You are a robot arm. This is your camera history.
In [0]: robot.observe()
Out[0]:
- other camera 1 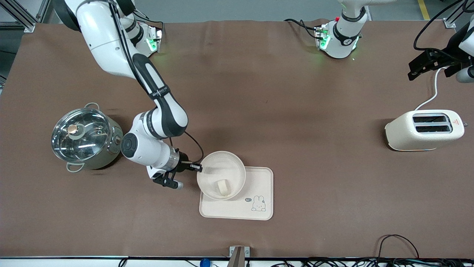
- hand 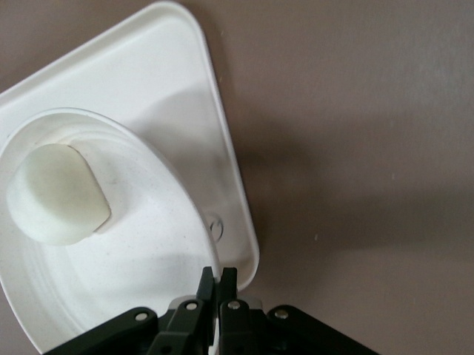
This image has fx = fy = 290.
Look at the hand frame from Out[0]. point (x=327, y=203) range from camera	19.5 cm.
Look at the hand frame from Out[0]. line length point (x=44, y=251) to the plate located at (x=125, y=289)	7.4 cm.
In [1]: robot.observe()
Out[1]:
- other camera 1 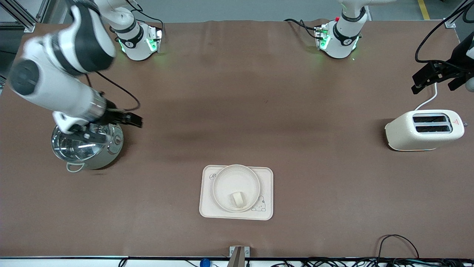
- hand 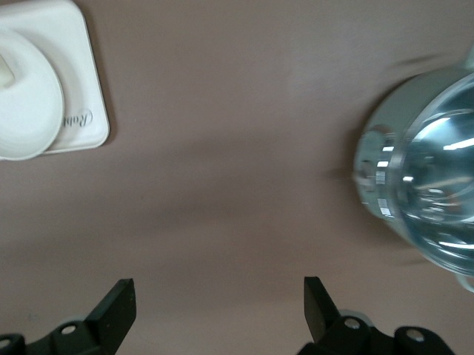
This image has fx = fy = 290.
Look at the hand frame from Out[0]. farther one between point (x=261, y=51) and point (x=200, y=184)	Point (x=200, y=184).
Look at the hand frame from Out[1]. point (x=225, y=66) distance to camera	42.1 cm.
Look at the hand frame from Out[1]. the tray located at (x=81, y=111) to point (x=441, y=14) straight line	53.6 cm.
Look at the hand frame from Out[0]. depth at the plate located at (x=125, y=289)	19.8 cm.
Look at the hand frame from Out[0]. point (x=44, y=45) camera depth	27.4 cm.
